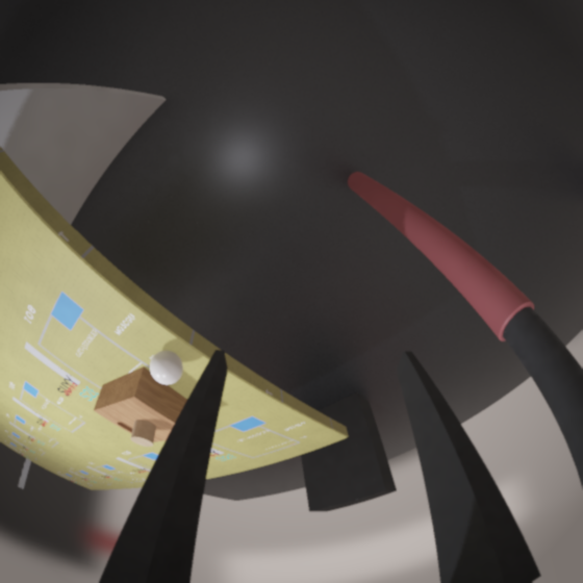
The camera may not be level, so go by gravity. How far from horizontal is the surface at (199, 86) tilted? 0°.
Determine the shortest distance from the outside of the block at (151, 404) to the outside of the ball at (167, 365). 3.4 cm.
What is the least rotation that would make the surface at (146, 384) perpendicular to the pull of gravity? 90°.
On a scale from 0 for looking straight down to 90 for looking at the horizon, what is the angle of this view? 36°.
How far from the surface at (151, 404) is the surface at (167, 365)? 8.2 cm.
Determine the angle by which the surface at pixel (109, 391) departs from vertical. 0°.
